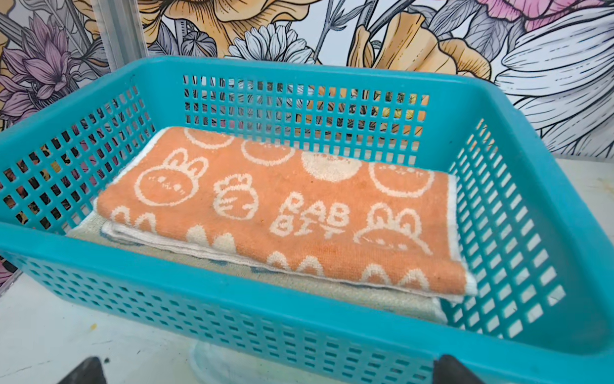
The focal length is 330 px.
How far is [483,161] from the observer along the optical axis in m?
0.260

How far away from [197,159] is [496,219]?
227 millimetres

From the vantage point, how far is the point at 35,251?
137mm

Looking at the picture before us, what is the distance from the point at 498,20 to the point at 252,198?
33.0cm

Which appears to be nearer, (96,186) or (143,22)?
(96,186)

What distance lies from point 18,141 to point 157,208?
0.105m

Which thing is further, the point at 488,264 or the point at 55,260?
the point at 488,264

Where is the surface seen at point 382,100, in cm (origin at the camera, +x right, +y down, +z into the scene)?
(6.9, -8.1, 32.3)

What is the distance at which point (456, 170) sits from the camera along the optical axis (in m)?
0.302

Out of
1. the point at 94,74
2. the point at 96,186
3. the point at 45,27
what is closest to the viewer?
the point at 96,186

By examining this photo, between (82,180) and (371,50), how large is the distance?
342mm

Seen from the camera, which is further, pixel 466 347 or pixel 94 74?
pixel 94 74

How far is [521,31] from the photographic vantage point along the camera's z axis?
1.275 ft

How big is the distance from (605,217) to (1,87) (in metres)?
0.568

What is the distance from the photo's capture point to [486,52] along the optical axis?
1.326ft

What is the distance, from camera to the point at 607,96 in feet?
1.374

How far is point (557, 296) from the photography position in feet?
0.624

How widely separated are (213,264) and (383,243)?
11.5cm

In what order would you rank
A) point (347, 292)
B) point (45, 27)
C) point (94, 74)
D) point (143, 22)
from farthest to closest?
point (143, 22)
point (94, 74)
point (45, 27)
point (347, 292)

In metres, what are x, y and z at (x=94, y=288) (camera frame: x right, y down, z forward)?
(-0.128, 0.054, 0.188)

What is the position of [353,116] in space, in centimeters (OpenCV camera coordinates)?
(4.4, -7.0, 33.3)

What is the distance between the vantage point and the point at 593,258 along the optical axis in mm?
153

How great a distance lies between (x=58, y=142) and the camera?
244 millimetres
